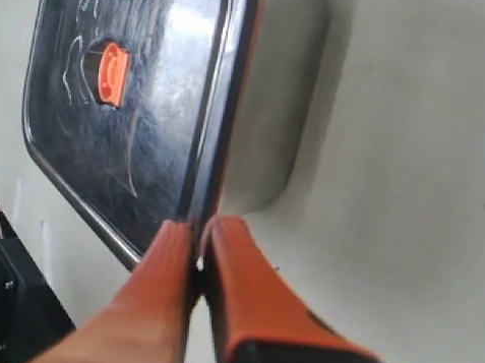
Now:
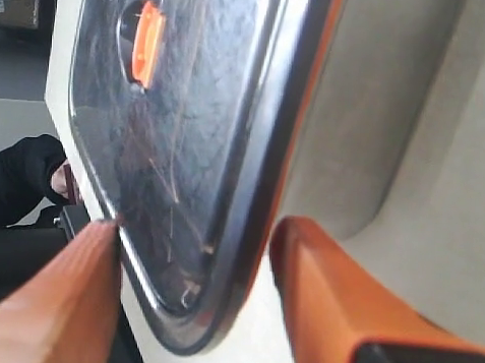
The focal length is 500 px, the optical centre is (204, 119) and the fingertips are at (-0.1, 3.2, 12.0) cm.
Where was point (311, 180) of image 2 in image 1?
[241, 161]
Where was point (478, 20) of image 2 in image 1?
[334, 50]
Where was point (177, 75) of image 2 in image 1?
[146, 93]
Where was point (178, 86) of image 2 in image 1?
[148, 100]
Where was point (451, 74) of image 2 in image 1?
[323, 86]
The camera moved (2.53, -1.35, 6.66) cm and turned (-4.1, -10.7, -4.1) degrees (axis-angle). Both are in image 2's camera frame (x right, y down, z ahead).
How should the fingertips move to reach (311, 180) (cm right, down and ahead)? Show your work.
Same point in image 1: (241, 161)
Lens distortion: small
With the camera's turn undone = (241, 161) rotated by (4.1, 10.7, 4.1) degrees = (335, 132)
Shift in y = 132 − 180 = -48 px
Pixels from centre = 132 − 119 = 13 px
Depth = (focal length × move down − pixels from centre × move ahead) / shift = (500 × (-1.35) − 13 × 6.66) / (-48) = (-675 − 86.58) / (-48) = -761.58 / (-48) = 15.9 cm
Right of the camera = (x − centre x) × depth / focal length = (311 − 204) × 15.9 / 500 = 3.4 cm
Down from the camera = (y − centre y) × depth / focal length = (180 − 119) × 15.9 / 500 = 1.9 cm
From the fingertips = (right, down, depth) − fingertips = (3.4, 1.9, 15.9) − (-0.1, 3.2, 12.0) = (3.5, -1.3, 3.9) cm
Would closing now pinch that exact spot? no
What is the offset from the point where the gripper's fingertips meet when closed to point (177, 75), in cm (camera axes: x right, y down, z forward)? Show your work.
Same point in image 1: (146, 93)
Lens distortion: small
With the camera's turn undone = (146, 93) rotated by (4.1, 10.7, 4.1) degrees = (243, 56)
Shift in x = 243 − 177 = 66 px
Pixels from centre = 243 − 204 = 39 px
Depth = (focal length × move right − pixels from centre × move ahead) / shift = (500 × 2.53 − 39 × 6.66) / 66 = (1265 − 259.74) / 66 = 1005.26 / 66 = 15.2 cm
Right of the camera = (x − centre x) × depth / focal length = (177 − 204) × 15.2 / 500 = -0.8 cm
Down from the camera = (y − centre y) × depth / focal length = (75 − 119) × 15.2 / 500 = -1.3 cm
From the fingertips = (right, down, depth) − fingertips = (-0.8, -1.3, 15.2) − (-0.1, 3.2, 12.0) = (-0.7, -4.5, 3.2) cm
Would closing now pinch that exact spot? no
